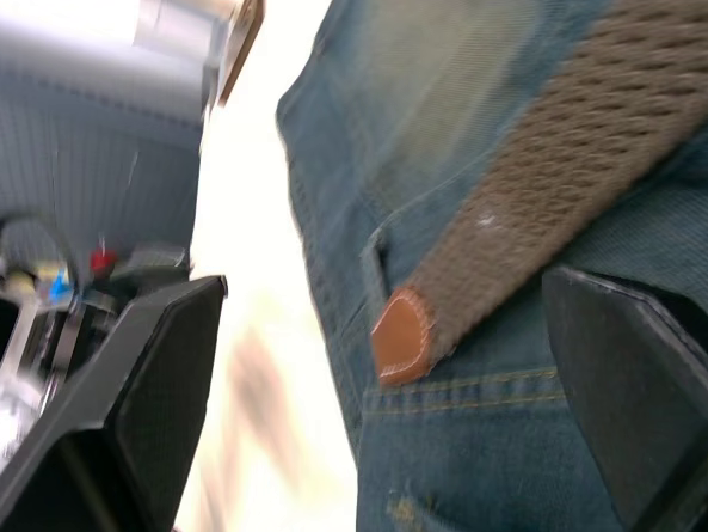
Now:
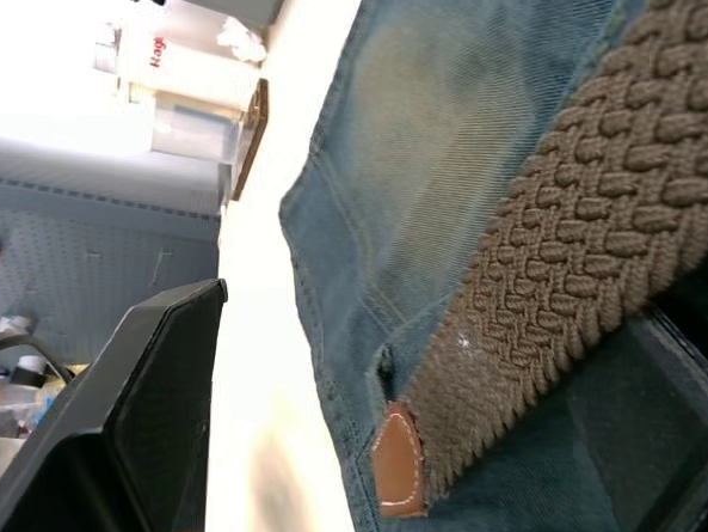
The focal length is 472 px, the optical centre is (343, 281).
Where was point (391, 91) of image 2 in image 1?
out of view
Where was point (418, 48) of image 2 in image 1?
out of view
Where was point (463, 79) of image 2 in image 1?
out of view
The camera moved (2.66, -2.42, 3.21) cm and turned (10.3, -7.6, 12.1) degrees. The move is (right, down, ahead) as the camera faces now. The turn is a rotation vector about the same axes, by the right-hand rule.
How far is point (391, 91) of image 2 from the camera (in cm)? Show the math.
Same point in image 1: out of view, so can't triangulate
Estimated depth ≈ 23.1 cm
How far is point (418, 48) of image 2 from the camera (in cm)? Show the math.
Same point in image 1: out of view, so can't triangulate
Estimated depth ≈ 20.4 cm
